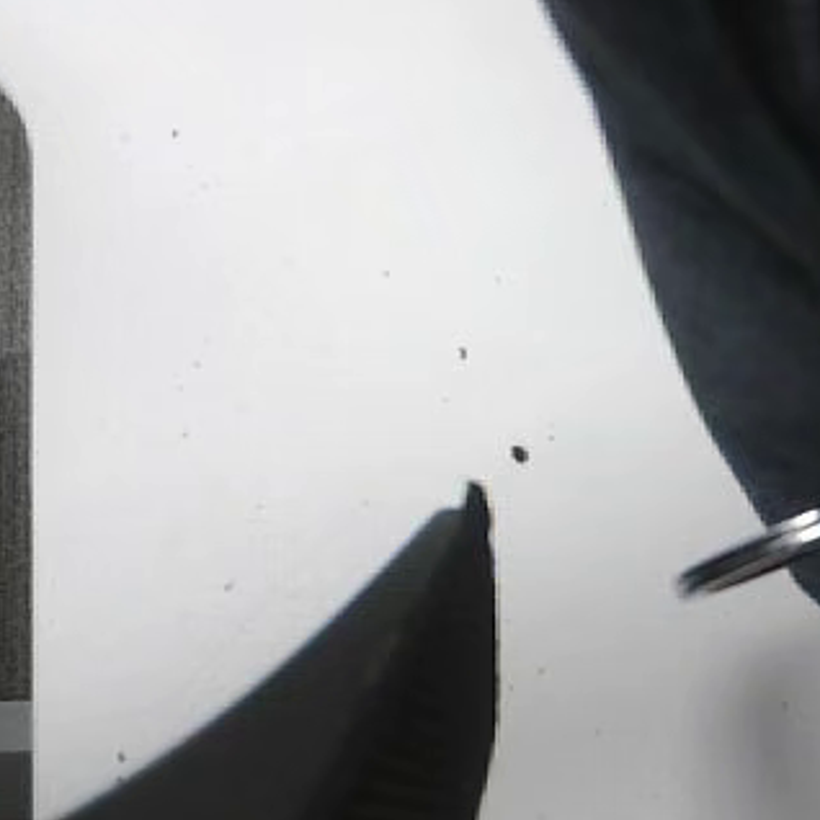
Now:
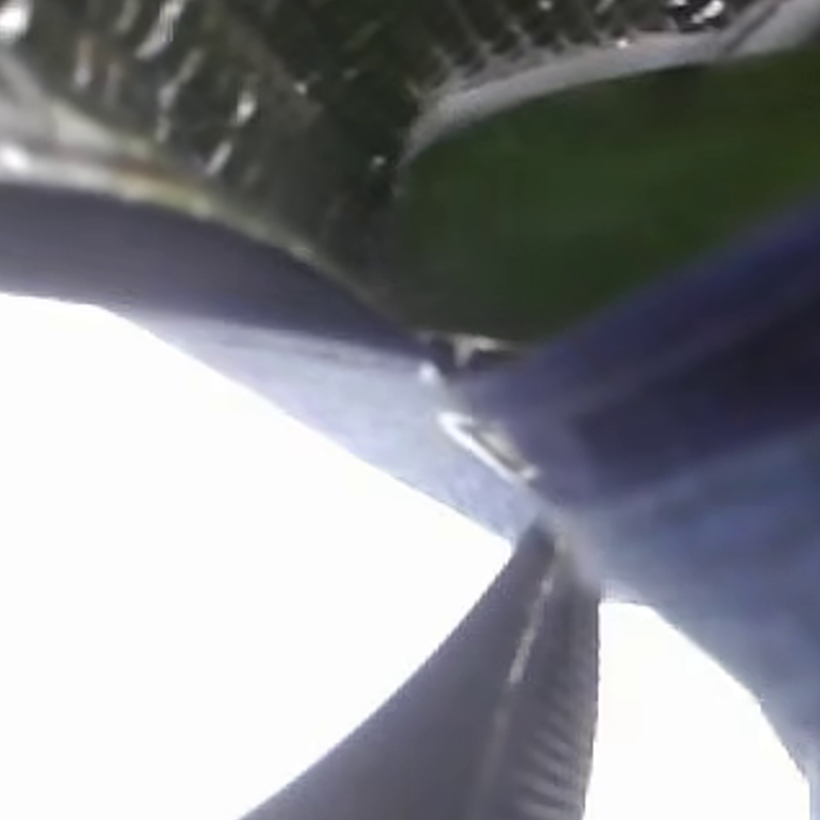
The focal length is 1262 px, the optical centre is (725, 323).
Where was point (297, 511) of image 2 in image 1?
[621, 469]
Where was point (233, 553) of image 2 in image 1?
[547, 490]
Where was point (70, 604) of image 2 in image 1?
[376, 490]
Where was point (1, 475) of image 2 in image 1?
[342, 343]
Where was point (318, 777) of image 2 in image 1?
on the gripper
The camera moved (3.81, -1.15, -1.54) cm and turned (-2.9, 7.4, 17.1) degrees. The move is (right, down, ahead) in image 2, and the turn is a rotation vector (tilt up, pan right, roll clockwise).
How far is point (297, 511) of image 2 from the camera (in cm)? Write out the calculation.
Same point in image 1: (621, 469)
Lens distortion: small
Without the rotation = (621, 469) rotated by (2.9, -7.4, -17.1) degrees = (497, 456)
Disparity in x = 497 - 297 = 200 px
Pixels from centre = 497 - 725 = -228 px
Depth = (focal length × move right - pixels from centre × move ahead) / disparity = (1262 × 3.81 - (-228) × (-1.54)) / 200 = (4808.22 - 351.12) / 200 = 4457.1 / 200 = 22.3 cm
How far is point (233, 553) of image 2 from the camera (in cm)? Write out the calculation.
Same point in image 1: (547, 490)
Lens distortion: small
Without the rotation = (547, 490) rotated by (2.9, -7.4, -17.1) degrees = (430, 500)
Disparity in x = 430 - 233 = 197 px
Pixels from centre = 430 - 725 = -295 px
Depth = (focal length × move right - pixels from centre × move ahead) / disparity = (1262 × 3.81 - (-295) × (-1.54)) / 197 = (4808.22 - 454.3) / 197 = 4353.92 / 197 = 22.1 cm
